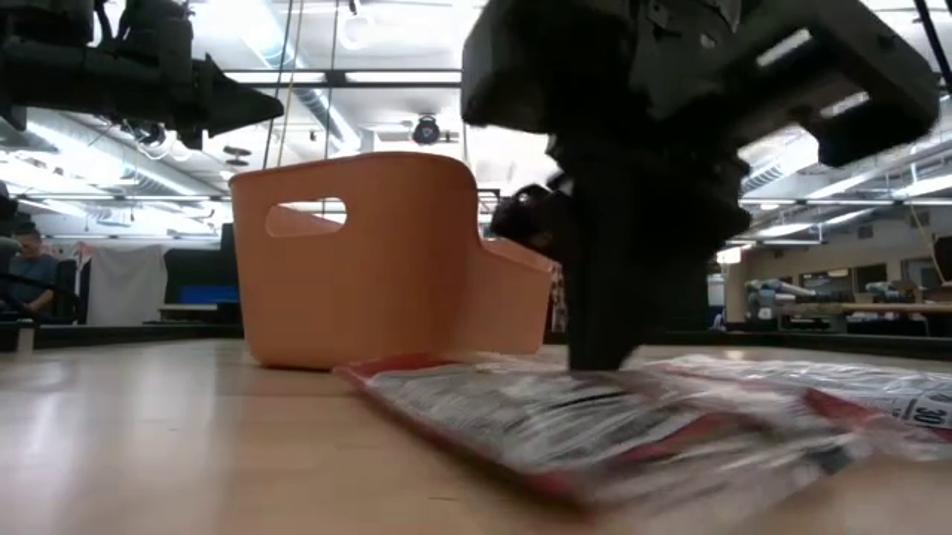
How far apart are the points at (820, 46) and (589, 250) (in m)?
0.099
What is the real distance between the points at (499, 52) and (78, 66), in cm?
41.8
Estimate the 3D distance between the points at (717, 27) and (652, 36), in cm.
5.9
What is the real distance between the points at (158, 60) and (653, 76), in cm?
37.1
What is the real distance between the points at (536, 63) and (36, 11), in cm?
46.2
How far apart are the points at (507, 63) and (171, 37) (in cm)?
34.0
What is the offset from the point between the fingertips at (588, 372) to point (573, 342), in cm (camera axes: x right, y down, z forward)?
-0.4, -1.0, 0.5
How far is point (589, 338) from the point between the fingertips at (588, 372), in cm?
1.4
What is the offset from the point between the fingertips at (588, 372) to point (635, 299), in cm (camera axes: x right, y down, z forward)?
1.6, -2.6, -0.2
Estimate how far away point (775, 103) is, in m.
0.138
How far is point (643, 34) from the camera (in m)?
0.181
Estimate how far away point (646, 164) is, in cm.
15.8
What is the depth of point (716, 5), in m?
0.199
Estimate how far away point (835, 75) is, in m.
0.118
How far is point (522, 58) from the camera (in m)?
0.163
